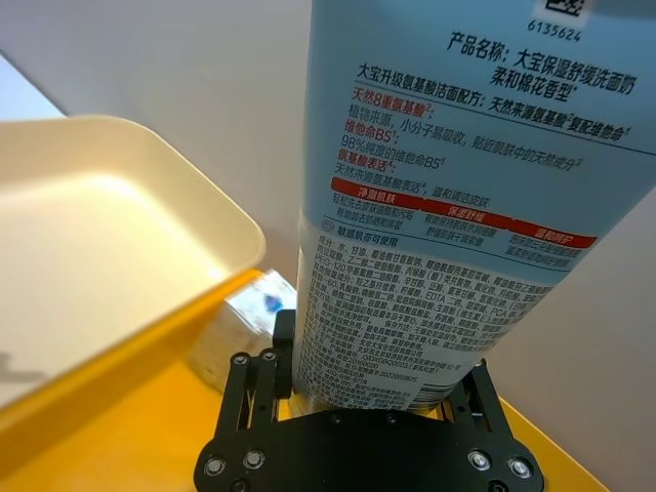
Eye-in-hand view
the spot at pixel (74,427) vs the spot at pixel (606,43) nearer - the spot at pixel (606,43)
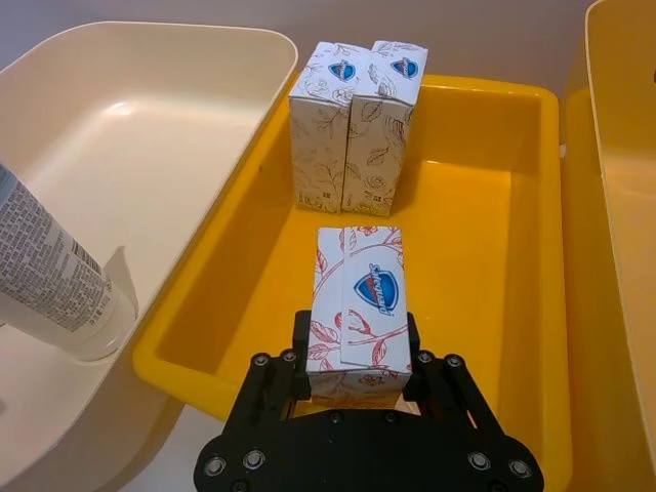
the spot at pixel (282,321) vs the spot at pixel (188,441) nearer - the spot at pixel (188,441)
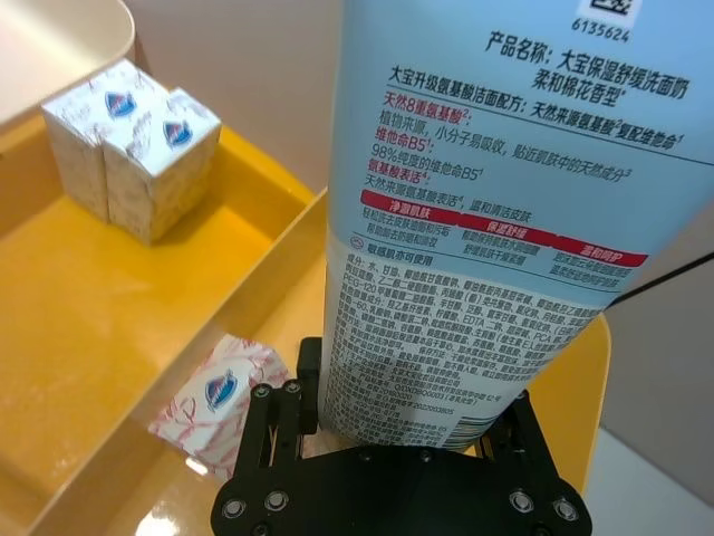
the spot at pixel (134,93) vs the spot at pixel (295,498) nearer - the spot at pixel (295,498)
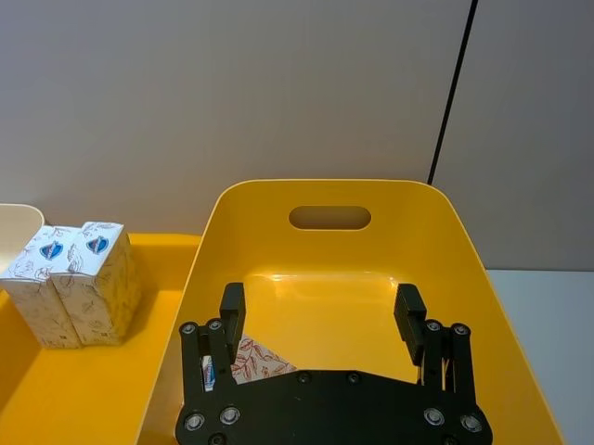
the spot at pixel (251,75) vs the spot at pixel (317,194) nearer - the spot at pixel (251,75)
